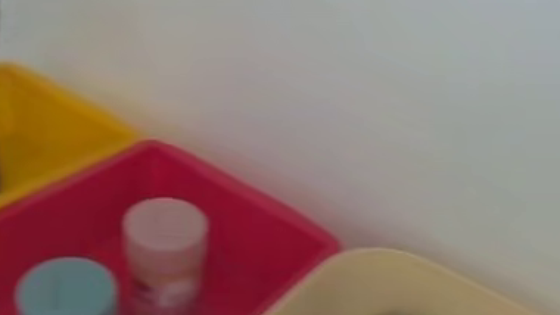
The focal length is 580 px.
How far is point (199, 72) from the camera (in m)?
0.458
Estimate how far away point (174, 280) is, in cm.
35.2
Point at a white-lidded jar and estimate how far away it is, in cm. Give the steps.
Position in the image: (162, 228)
Edges: (130, 264), (202, 264)
Span in pixels = 202 − 130 = 72 px
True span ≈ 4.3 cm
Distance from the camera = focal length × true span ÷ span in pixels = 580 × 4.3 ÷ 72 = 34.6 cm
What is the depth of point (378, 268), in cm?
37.7
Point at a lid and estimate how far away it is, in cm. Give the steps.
Position in the image: (64, 299)
Edges: (16, 303), (115, 303)
Span in pixels = 115 − 16 = 99 px
True span ≈ 4.8 cm
Distance from the camera = focal length × true span ÷ span in pixels = 580 × 4.8 ÷ 99 = 28.1 cm
